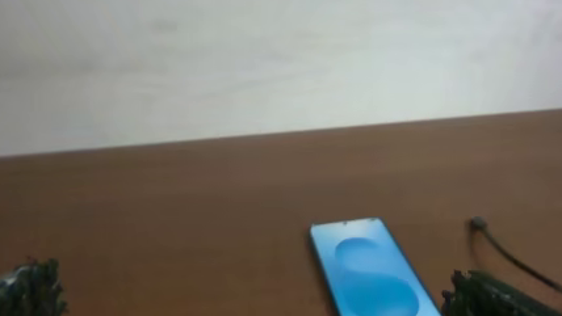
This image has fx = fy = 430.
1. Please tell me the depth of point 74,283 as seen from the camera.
around 37.4cm
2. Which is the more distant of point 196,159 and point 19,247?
point 196,159
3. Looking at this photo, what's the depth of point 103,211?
around 47.3cm
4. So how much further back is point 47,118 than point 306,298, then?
around 23.2cm
